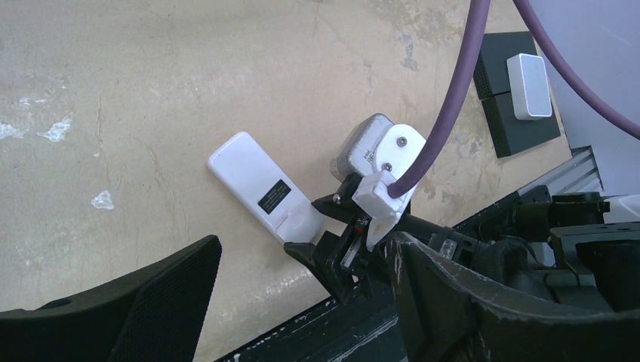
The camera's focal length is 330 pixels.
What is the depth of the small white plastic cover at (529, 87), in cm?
53.2
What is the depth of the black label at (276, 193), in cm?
35.0
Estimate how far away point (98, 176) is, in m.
0.286
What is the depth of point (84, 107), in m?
0.287
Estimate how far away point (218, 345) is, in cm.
31.7
